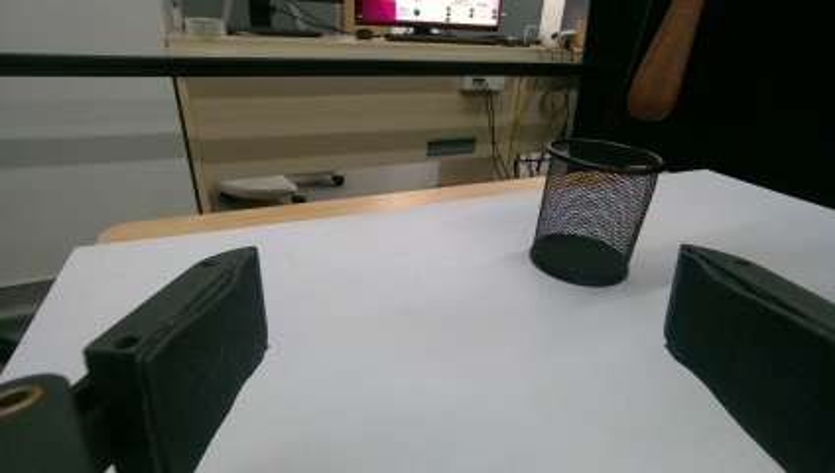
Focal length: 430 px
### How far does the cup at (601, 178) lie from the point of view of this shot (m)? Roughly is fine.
Approximately 0.30 m.

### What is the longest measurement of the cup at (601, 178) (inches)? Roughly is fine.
I make the cup at (601, 178) about 5 in.

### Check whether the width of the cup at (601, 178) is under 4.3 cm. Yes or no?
No.

